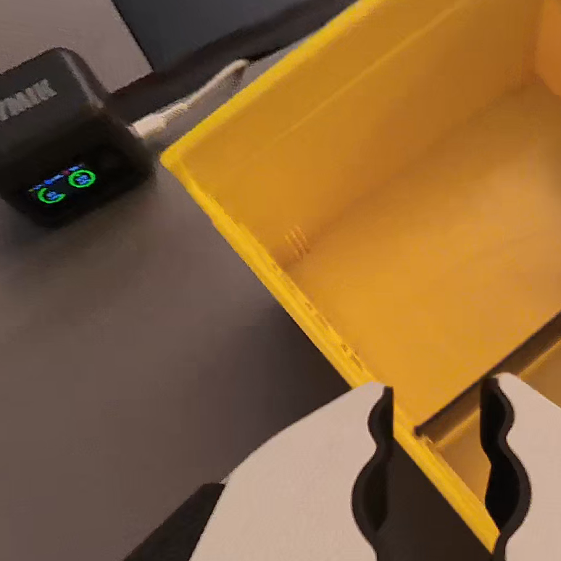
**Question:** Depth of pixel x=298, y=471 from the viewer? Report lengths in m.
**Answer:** 0.095 m

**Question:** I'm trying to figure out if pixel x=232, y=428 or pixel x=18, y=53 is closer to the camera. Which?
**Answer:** Pixel x=232, y=428

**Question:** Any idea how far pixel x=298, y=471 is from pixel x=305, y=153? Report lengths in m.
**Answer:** 0.226 m

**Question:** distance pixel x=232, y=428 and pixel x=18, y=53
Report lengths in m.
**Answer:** 0.271 m

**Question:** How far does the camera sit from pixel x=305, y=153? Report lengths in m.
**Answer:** 0.304 m

